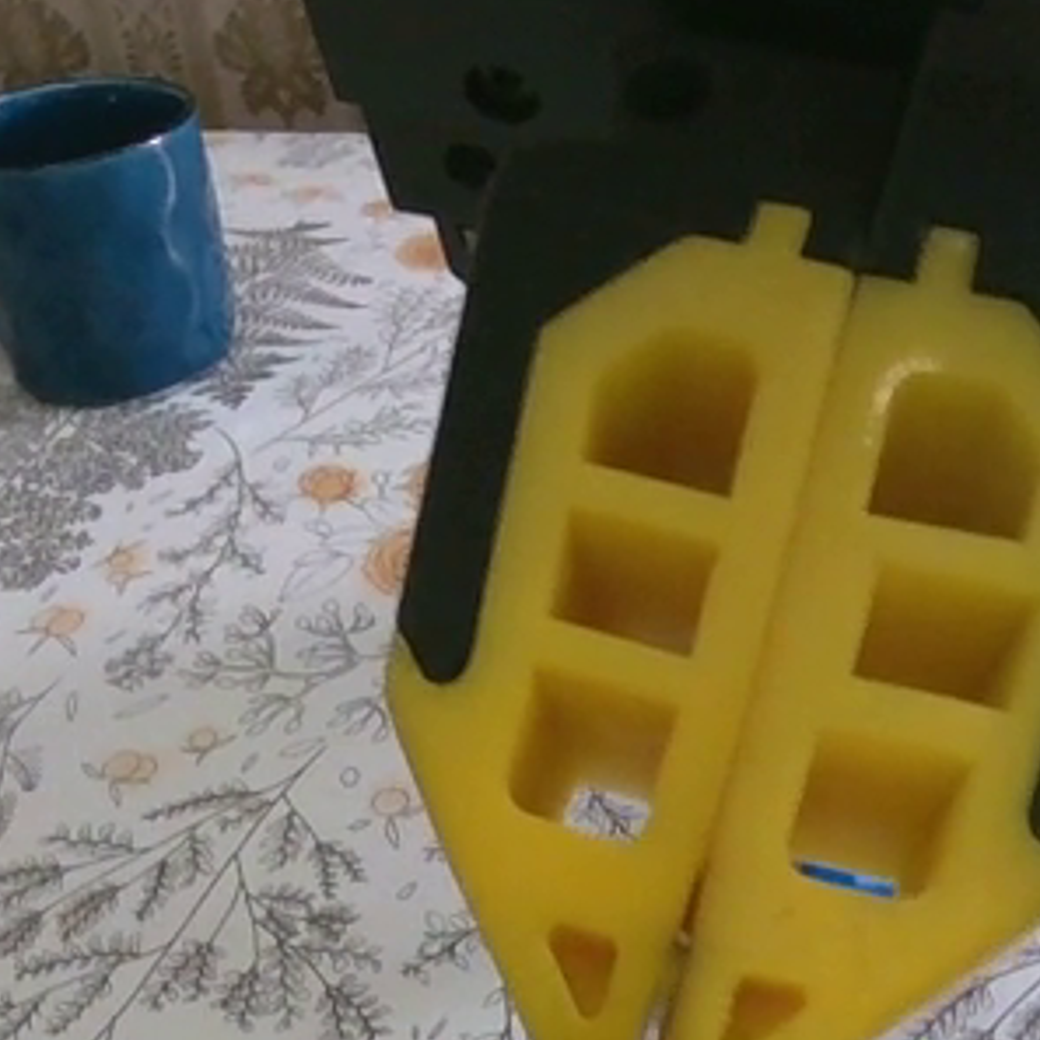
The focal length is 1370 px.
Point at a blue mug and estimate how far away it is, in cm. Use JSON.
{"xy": [78, 232], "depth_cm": 42.5}
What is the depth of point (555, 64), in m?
0.11
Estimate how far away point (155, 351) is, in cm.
46.6
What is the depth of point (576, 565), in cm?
9.7
